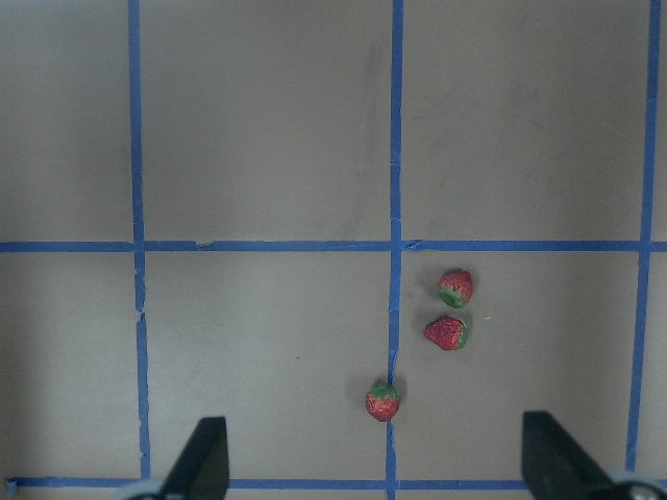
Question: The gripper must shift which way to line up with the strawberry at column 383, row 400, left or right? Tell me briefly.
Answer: Looks like right.

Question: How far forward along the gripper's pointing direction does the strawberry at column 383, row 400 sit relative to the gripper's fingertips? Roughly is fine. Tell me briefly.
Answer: 27 cm more.

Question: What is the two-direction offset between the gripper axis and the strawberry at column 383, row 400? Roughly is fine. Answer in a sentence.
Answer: Move the gripper 3 cm right and 11 cm down.

